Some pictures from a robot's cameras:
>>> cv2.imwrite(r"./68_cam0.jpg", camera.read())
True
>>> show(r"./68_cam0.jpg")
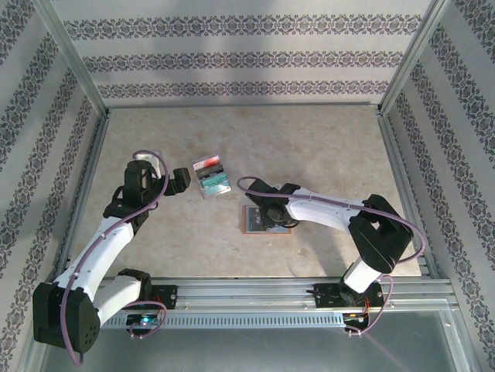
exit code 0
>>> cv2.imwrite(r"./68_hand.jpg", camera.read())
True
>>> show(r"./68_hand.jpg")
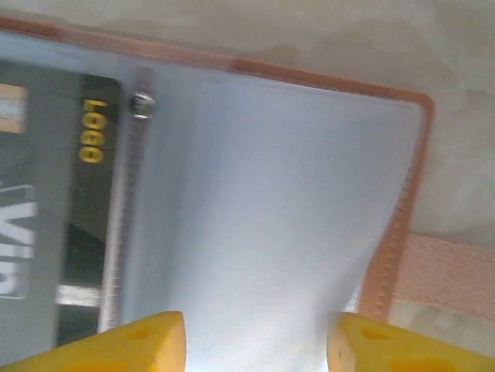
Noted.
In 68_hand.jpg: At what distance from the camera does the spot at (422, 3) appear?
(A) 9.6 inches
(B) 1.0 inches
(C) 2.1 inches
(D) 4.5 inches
(D) 4.5 inches
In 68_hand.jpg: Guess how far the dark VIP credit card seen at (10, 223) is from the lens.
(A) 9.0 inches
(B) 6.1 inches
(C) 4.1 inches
(C) 4.1 inches
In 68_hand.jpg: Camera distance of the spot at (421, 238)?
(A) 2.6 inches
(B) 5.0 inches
(B) 5.0 inches
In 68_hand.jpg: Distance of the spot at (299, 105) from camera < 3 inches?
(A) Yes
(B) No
(B) No
